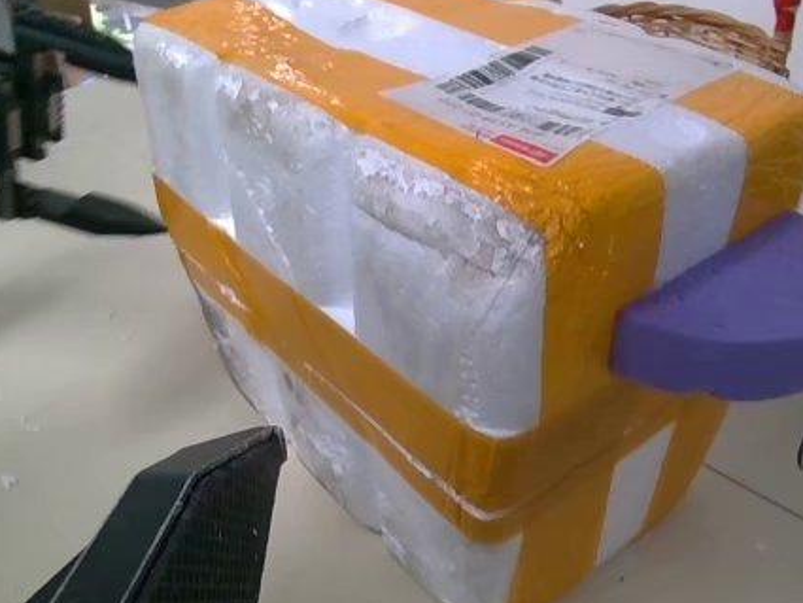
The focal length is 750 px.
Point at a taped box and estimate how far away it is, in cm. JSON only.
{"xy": [427, 178], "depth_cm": 20.4}
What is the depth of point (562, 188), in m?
0.19
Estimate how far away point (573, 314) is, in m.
0.20
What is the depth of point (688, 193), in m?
0.21
